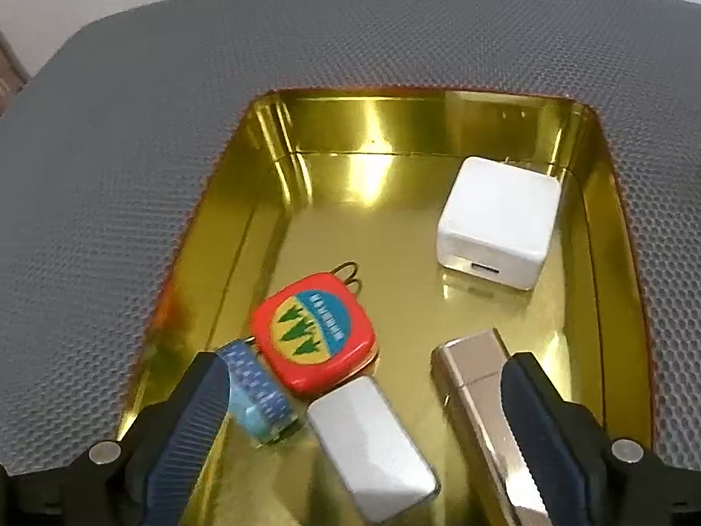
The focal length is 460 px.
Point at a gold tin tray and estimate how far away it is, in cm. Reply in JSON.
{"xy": [620, 218], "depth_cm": 16.6}
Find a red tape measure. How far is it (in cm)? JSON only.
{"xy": [312, 333], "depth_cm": 17.8}
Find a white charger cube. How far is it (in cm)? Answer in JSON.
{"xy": [498, 214], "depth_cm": 19.0}
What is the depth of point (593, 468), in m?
0.067
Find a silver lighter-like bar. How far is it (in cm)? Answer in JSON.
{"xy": [490, 426], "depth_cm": 14.4}
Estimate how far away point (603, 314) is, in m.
0.179
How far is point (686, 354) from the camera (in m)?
0.169
